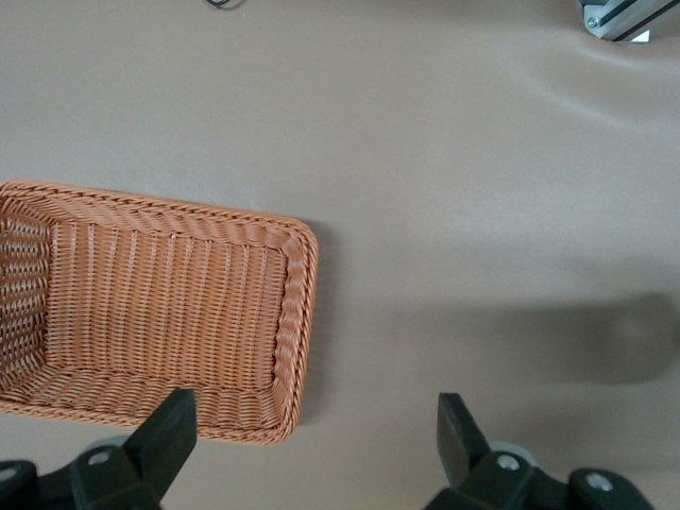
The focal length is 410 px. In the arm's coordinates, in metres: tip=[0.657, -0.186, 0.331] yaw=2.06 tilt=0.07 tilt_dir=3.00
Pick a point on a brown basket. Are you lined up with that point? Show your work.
Brown basket: at (138, 298)
Spot straight below the gripper: (323, 303)
Error right in the picture ≈ -0.218 m
Error up in the picture ≈ 0.012 m
Picture right, in the arm's axes = (cos(yaw), sin(yaw)) = (cos(2.06), sin(2.06)) = (-0.470, 0.883)
Picture up, in the arm's axes = (-sin(yaw), cos(yaw)) = (-0.883, -0.470)
Move = error right × picture right + error up × picture up = -0.218 × (-0.470, 0.883) + 0.012 × (-0.883, -0.470) = (0.092, -0.198) m
New position = tip + move = (0.657, -0.186) + (0.092, -0.198) = (0.749, -0.384) m
Length of the move = √(0.092² + (-0.198)²) = 0.218 m
Lined up (within 0.02 m)? 0.218 ≥ 0.02, so no
